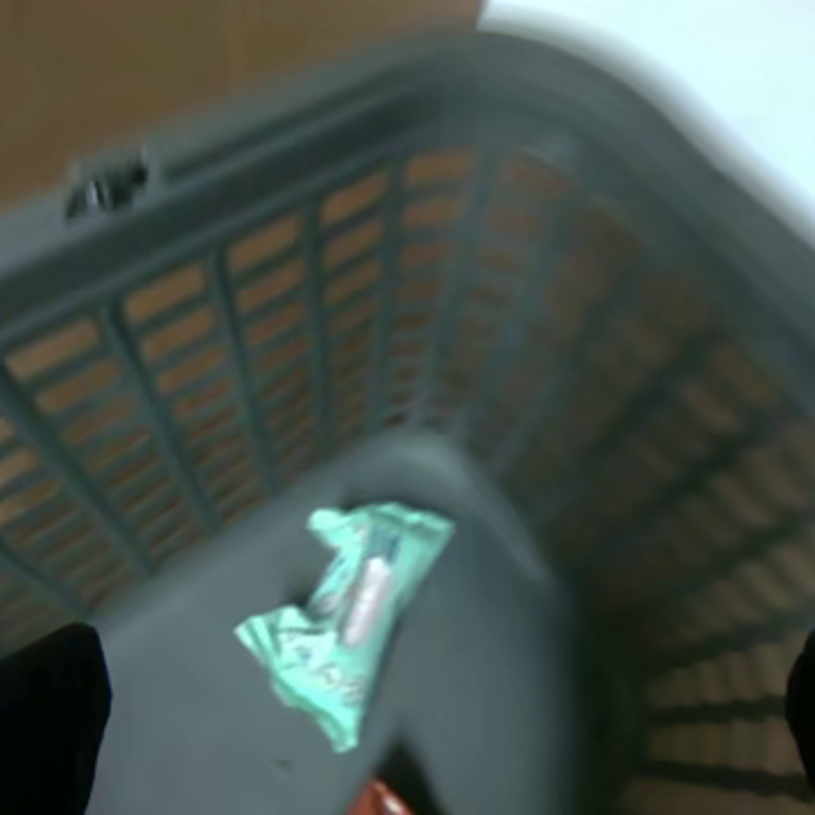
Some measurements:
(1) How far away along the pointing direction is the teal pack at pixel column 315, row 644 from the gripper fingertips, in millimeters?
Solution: approx. 197 mm
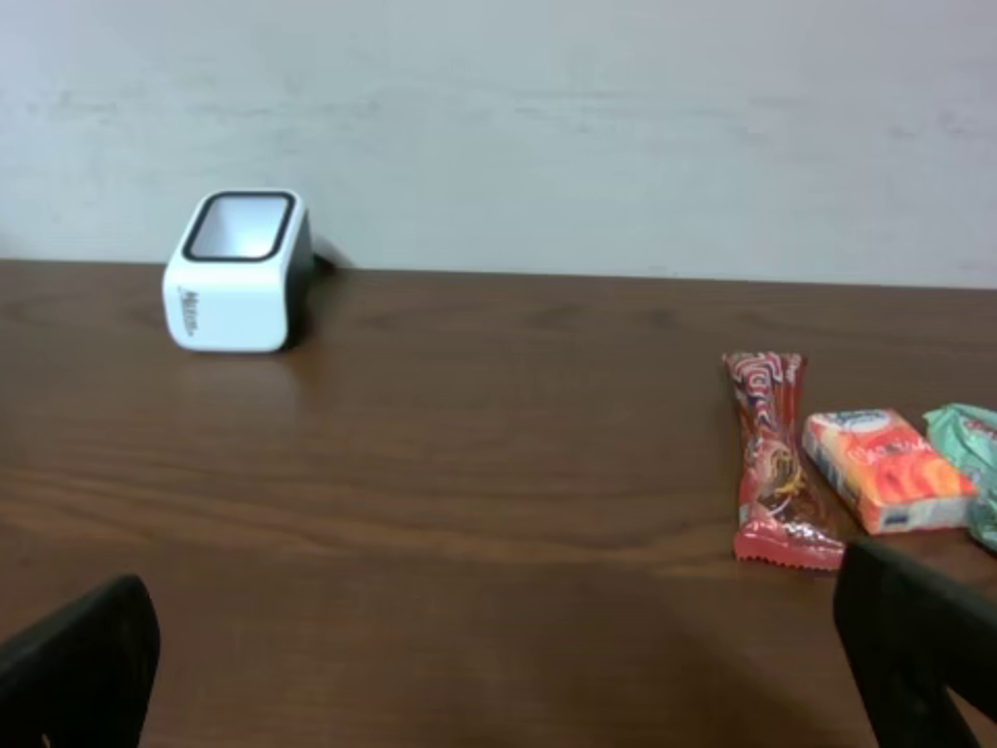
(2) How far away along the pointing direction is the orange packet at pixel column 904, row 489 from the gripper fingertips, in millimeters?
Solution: approx. 202 mm
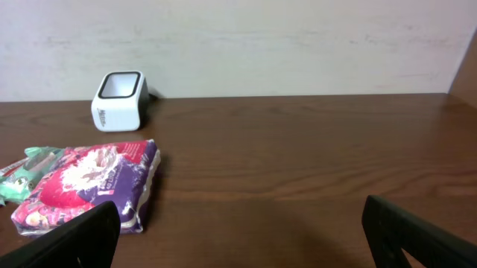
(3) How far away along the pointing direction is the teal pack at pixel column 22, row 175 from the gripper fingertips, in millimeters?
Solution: approx. 172 mm
